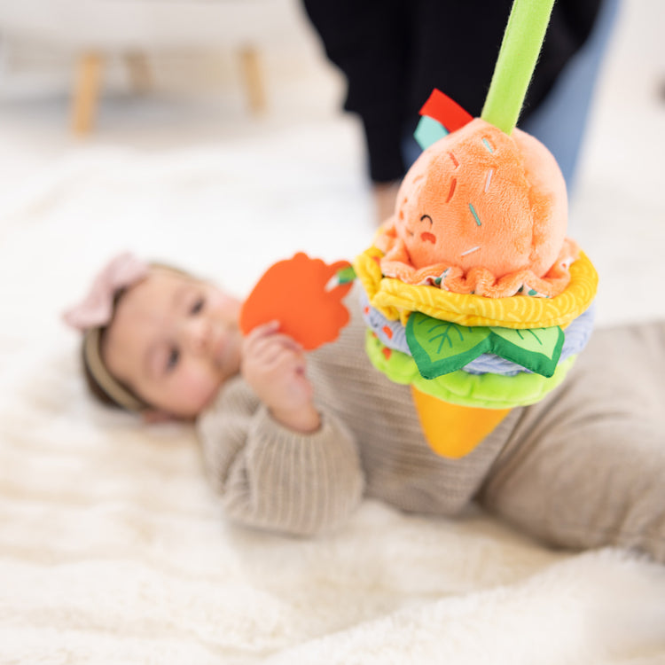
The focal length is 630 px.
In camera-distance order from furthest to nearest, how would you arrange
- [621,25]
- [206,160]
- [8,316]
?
[621,25]
[206,160]
[8,316]

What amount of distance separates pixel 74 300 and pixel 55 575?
24.3 inches

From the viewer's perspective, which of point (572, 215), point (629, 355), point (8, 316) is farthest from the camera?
point (572, 215)

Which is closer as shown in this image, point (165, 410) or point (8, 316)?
point (165, 410)

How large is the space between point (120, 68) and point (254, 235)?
1.88 meters

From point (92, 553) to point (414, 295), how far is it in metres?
0.45

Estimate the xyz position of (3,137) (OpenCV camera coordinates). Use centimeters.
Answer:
(-106, -63, 202)

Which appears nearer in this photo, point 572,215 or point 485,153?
point 485,153

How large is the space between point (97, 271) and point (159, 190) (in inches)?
12.8

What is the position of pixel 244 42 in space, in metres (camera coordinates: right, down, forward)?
(-0.29, -0.94, 2.03)

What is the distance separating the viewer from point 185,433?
0.82m

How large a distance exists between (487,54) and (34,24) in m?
1.59

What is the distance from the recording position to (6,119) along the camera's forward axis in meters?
2.20

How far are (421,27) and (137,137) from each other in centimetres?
137

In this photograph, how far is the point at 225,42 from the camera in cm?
198

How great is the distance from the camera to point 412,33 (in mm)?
1131

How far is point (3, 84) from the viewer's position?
2441 mm

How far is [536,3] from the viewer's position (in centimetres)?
32

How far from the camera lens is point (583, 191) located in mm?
1349

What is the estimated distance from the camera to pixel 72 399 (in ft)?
2.85

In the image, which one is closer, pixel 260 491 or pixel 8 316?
pixel 260 491

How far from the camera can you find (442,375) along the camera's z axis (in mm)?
365

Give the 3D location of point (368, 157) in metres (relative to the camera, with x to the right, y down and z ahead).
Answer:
(0.07, -0.32, 1.16)
